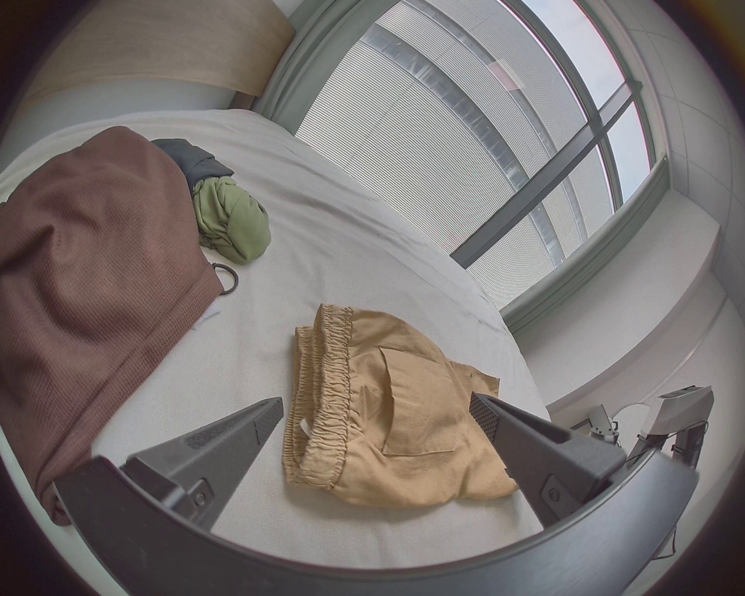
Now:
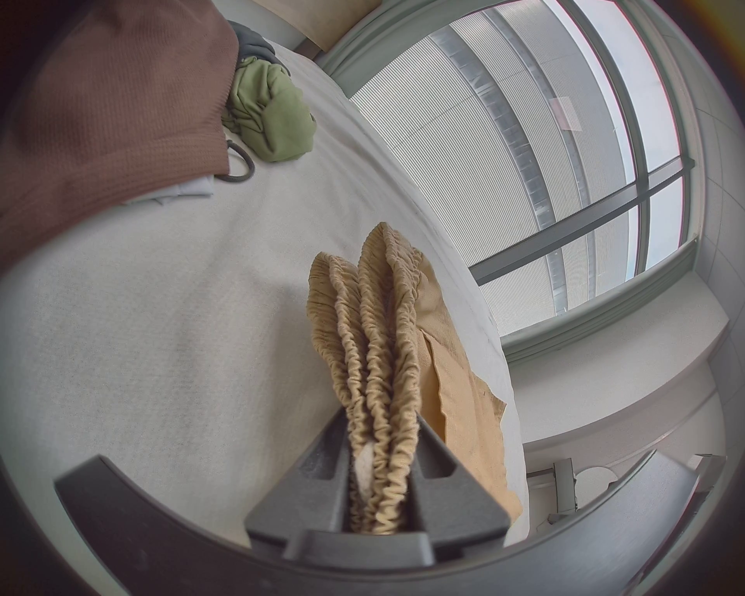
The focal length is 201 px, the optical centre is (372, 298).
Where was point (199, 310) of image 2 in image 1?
[242, 382]
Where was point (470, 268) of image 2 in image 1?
[456, 251]
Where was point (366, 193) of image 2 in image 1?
[324, 244]
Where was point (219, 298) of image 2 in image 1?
[250, 373]
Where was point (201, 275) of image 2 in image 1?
[236, 363]
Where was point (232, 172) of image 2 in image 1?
[226, 288]
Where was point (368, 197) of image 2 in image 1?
[327, 247]
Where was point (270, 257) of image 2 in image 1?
[268, 337]
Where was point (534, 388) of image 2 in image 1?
[548, 347]
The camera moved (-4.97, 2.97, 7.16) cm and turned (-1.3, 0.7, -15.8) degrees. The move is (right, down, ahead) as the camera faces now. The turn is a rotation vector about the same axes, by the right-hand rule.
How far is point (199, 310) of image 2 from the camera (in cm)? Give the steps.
Same point in image 1: (242, 382)
Lens distortion: too large to triangulate
Depth by eye ≈ 7.1 cm
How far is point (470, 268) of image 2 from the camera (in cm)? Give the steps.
Same point in image 1: (456, 251)
Lens distortion: small
Without the rotation = (456, 251) rotated by (1.3, -0.7, 15.8) degrees = (464, 271)
Shift in x = 464 − 470 = -6 px, too small to triangulate
Depth by eye ≈ 137.0 cm
